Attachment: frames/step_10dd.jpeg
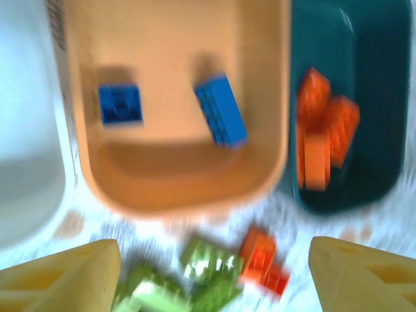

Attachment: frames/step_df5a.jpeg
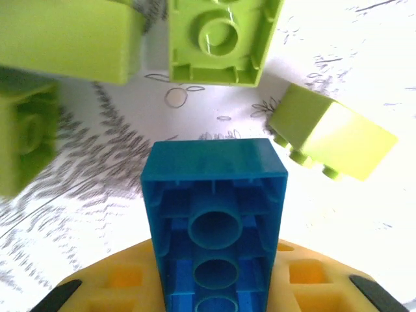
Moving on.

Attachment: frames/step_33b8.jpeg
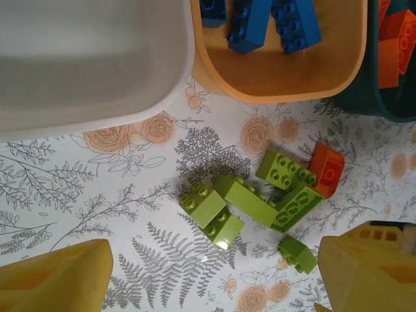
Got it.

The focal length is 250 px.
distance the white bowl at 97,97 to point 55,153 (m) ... 0.054
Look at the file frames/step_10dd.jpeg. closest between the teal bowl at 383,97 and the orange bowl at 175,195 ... orange bowl
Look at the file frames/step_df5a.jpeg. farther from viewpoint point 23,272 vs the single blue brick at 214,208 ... point 23,272
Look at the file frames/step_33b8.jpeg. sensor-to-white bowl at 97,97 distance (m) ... 0.203
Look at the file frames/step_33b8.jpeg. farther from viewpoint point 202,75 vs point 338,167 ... point 338,167
